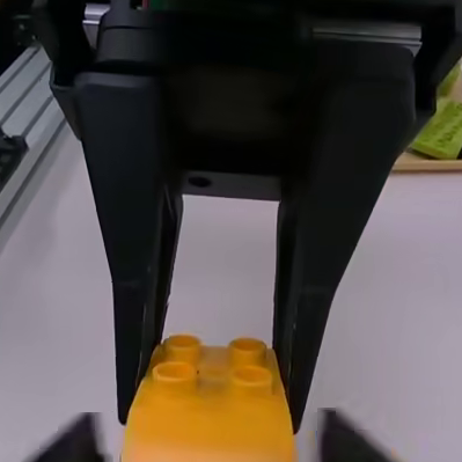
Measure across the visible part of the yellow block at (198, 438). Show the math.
Real size ≈ 3.2 cm
Edges: (124, 438), (292, 438)
Size in pixels = 292 - 124 = 168 px
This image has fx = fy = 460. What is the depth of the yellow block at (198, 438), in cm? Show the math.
Distance from the camera = focal length * real size / size in pixels = 460 * 3.2 / 168 = 8.8 cm
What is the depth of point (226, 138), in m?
0.123
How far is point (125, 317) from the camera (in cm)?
10.1
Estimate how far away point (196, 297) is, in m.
0.367
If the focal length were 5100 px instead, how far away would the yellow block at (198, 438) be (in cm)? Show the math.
Distance from the camera = focal length * real size / size in pixels = 5100 * 3.2 / 168 = 97.1 cm
